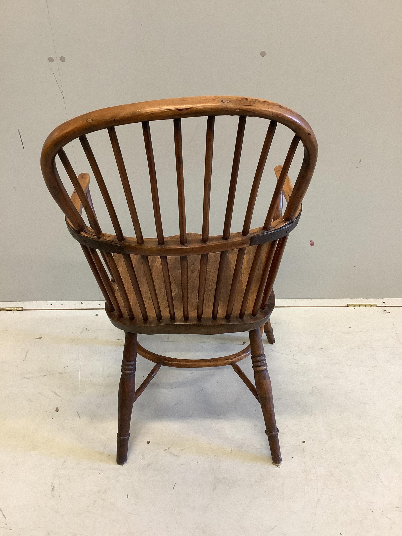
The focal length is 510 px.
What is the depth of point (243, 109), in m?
0.847
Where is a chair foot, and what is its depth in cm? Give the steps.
Pixel: (265, 393)
Endpoints: (253, 329), (277, 465)
Apparent size = √((277 − 253)² + (465 − 329)²) = 138 px
Physical size ≈ 34.5 cm
Distance from the camera = focal length × physical size ÷ apparent size = 510 × 34.5 ÷ 138 = 127.5 cm
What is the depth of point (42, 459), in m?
1.353
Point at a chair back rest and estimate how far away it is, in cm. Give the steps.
Pixel: (182, 242)
Endpoints: (51, 194), (300, 205)
Apparent size = √((300 − 51)² + (205 − 194)²) = 249 px
Physical size ≈ 47.7 cm
Distance from the camera = focal length × physical size ÷ apparent size = 510 × 47.7 ÷ 249 = 97.7 cm
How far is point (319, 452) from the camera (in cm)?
136.0
